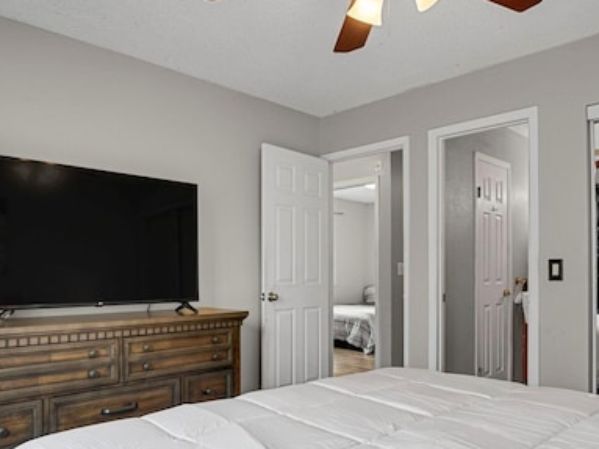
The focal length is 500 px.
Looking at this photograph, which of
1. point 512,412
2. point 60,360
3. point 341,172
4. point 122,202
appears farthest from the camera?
point 341,172

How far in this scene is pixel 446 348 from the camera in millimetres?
4031

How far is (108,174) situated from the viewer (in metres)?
2.80

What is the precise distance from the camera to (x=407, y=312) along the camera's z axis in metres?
3.77

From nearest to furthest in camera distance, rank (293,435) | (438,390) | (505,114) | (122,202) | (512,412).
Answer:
(293,435)
(512,412)
(438,390)
(122,202)
(505,114)

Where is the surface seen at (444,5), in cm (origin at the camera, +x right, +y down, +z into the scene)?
(74, -112, 273)

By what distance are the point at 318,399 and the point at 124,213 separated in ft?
5.58

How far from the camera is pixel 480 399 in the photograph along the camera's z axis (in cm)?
180

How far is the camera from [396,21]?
2.87 metres

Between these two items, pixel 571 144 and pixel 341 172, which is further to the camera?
pixel 341 172

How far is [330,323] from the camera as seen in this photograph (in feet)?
14.1

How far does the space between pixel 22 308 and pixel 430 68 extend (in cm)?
290

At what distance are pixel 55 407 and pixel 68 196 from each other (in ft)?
3.54

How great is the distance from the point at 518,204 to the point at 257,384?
326 cm

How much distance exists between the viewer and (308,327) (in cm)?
411

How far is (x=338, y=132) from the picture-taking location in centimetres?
441

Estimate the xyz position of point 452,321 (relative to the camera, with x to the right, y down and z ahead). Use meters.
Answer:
(1.24, 0.80, 4.15)

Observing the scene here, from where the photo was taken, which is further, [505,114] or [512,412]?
[505,114]

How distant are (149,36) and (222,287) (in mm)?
1727

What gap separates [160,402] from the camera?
2668 millimetres

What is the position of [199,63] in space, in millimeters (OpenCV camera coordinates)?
(-664, -1052, 3352)

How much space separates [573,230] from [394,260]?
1839mm

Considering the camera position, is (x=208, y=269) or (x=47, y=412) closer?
(x=47, y=412)
